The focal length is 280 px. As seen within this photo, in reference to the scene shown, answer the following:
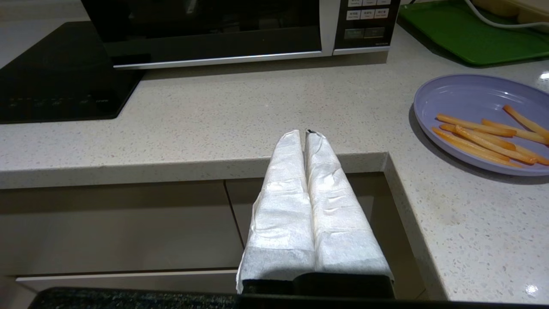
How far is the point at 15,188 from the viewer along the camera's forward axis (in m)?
0.39
